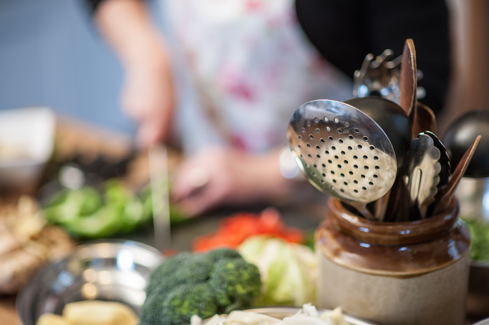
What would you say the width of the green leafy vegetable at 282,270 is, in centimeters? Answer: 11.8 centimeters
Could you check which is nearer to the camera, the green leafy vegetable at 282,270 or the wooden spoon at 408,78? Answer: the wooden spoon
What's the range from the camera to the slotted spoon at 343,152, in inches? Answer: 19.8 inches
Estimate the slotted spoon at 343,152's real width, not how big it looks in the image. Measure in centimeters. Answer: 11.0 centimeters
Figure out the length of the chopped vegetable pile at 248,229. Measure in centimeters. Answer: 19.6 centimeters
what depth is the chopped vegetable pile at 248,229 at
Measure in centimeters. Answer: 97.0 centimeters
